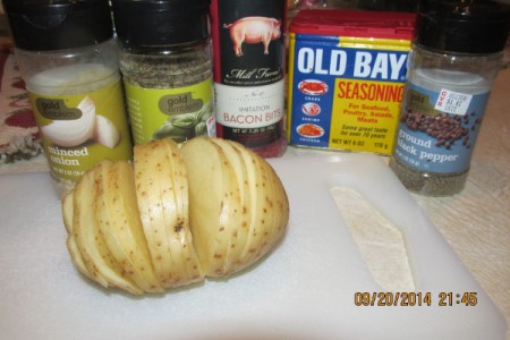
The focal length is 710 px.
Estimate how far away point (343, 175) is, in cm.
44.6
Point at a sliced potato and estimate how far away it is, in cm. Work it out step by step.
Position in the image: (175, 214)
Endpoints: (68, 235), (286, 194)
Size in the image = √((286 - 68)² + (235 - 194)²) = 222 px
Physical size ≈ 10.6 cm
Depth = focal length × physical size / size in the image = 710 × 10.6 / 222 = 33.9 cm
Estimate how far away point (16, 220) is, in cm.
41.4
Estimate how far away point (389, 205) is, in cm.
42.0
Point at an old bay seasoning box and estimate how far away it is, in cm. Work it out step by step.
Position in the image: (347, 78)
Endpoints: (331, 149), (362, 11)
Size in the image = √((362 - 331)² + (149 - 11)²) = 141 px
Physical size ≈ 9.1 cm
Depth = focal length × physical size / size in the image = 710 × 9.1 / 141 = 45.8 cm
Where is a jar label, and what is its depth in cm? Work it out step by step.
Position in the image: (83, 129)
Endpoints: (42, 137), (126, 120)
Size in the image = √((126 - 42)² + (137 - 120)²) = 86 px
Physical size ≈ 4.8 cm
Depth = focal length × physical size / size in the image = 710 × 4.8 / 86 = 39.6 cm
